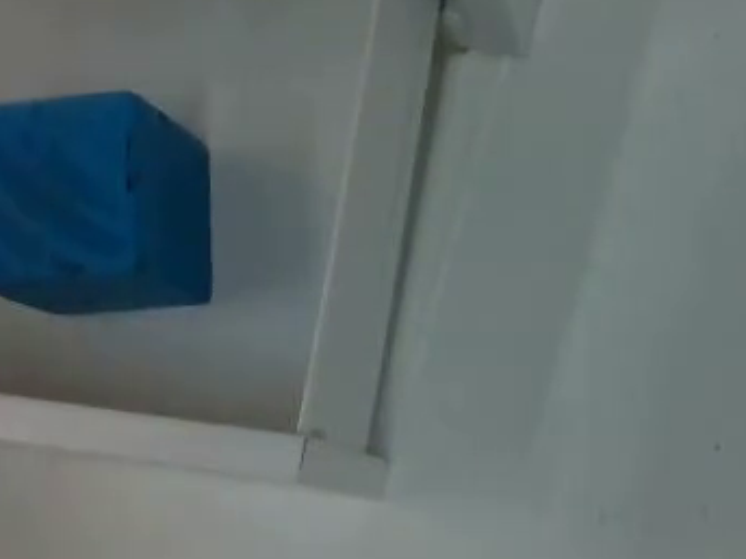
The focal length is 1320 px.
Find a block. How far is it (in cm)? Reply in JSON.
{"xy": [85, 204], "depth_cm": 36.2}
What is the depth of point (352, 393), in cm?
36.6
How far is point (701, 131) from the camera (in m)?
0.413
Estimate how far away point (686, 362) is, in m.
0.393
